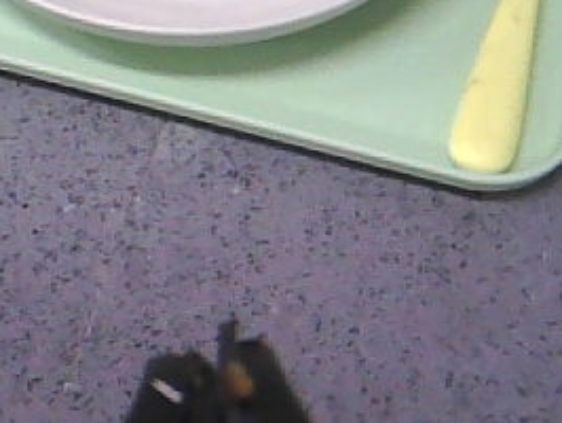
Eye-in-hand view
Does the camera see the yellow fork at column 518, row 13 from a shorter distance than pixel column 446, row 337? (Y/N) N.
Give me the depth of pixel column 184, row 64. ~36.5 cm.
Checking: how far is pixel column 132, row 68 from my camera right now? ~36.2 cm.
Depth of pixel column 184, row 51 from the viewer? ~36.8 cm.
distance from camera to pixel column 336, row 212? ~34.7 cm.
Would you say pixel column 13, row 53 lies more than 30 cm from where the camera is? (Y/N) Y.
